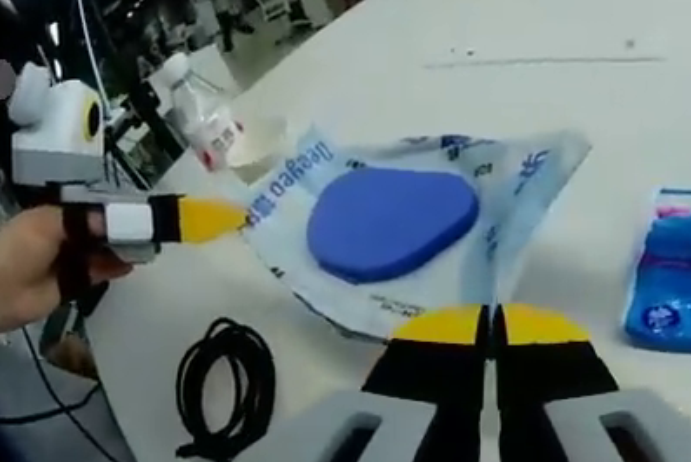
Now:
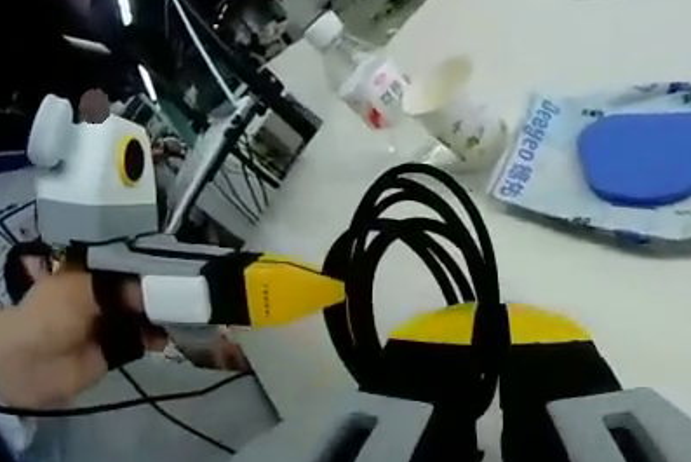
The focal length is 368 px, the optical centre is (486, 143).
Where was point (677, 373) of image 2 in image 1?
hidden
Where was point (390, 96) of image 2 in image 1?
[221, 143]
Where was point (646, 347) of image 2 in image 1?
hidden
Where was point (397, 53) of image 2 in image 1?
[265, 90]
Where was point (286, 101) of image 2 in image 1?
[160, 118]
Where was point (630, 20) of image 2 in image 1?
[466, 95]
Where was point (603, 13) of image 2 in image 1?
[444, 84]
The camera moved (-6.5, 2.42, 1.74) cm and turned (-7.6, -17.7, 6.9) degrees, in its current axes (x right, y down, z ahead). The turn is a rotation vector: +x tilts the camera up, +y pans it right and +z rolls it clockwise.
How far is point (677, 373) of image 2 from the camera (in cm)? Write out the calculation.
Same point in image 1: hidden, so can't triangulate
Depth by eye ≈ 13.9 cm
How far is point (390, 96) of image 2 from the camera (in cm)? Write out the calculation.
Same point in image 1: (221, 143)
Lens distortion: too large to triangulate
Depth by eye ≈ 31.7 cm
